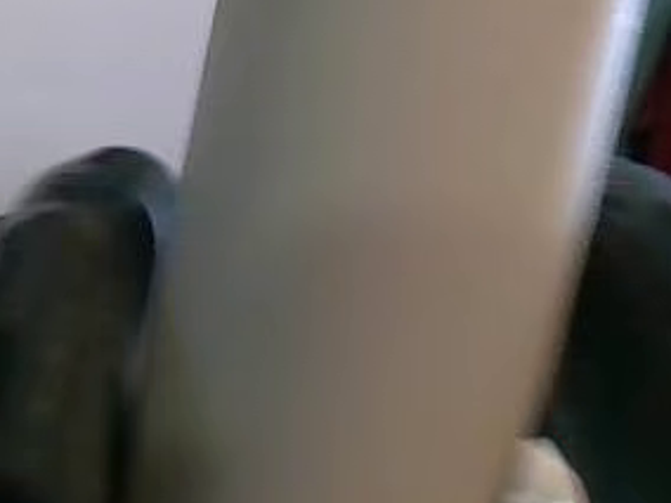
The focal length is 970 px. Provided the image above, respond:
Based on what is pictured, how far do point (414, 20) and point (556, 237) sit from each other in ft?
0.06

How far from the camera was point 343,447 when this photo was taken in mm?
69

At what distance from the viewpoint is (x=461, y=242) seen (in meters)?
0.07

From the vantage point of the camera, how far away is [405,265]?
0.218 ft

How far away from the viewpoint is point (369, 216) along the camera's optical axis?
0.07m

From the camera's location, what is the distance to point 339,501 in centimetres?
7.0

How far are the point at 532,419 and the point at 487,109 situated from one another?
2.6cm

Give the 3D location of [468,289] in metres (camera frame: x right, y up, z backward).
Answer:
(0.009, -0.002, -0.068)

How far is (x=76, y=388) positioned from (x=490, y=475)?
1.22 inches

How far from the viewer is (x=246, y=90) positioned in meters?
0.07

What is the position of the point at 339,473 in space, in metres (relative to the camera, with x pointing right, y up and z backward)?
(0.000, -0.015, -0.069)

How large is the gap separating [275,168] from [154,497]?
2.7 cm

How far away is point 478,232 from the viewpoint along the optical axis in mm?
67

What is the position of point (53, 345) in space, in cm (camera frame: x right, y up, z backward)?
(-1.9, -0.6, -6.5)

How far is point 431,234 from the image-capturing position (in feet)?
0.22

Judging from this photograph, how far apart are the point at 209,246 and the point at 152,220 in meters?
0.01

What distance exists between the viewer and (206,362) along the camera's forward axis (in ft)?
0.23
